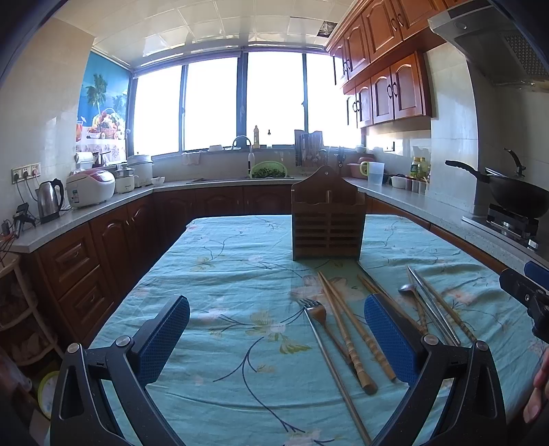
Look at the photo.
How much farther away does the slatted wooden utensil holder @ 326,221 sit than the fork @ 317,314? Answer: 144 millimeters
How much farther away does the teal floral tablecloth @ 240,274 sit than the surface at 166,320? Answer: 285 millimeters
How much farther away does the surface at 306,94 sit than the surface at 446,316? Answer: 1635 millimeters
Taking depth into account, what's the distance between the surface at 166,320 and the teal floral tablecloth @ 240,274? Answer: 288 millimeters
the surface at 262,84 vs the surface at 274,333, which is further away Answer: the surface at 262,84
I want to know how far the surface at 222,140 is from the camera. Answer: 1986 millimeters
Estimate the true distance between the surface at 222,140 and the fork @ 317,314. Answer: 2139 millimeters
